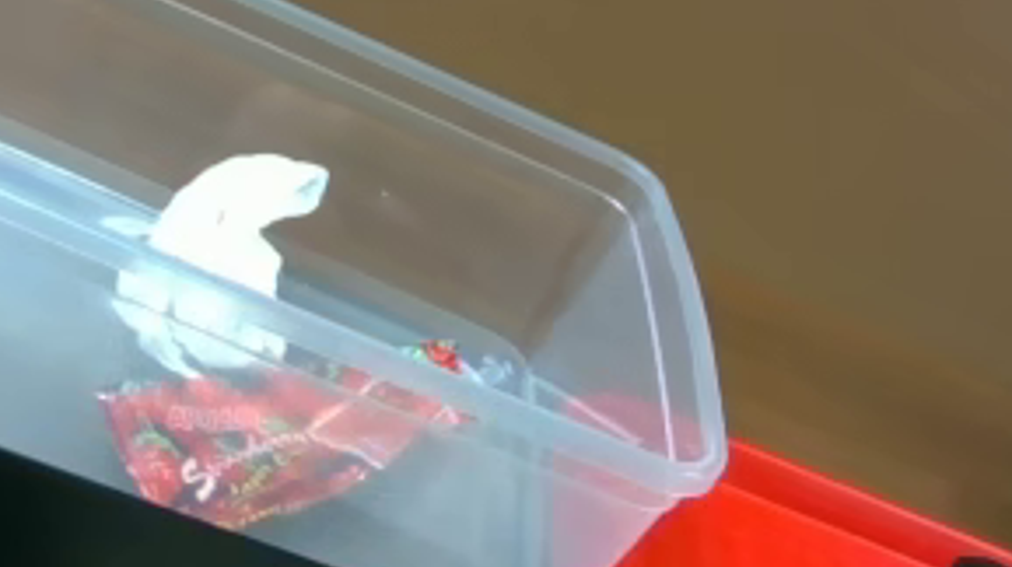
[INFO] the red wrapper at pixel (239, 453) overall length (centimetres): 7.3
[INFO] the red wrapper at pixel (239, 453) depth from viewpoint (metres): 0.277
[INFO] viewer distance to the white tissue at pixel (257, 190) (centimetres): 38.0
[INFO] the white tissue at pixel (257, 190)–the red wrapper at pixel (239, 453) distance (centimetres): 12.2
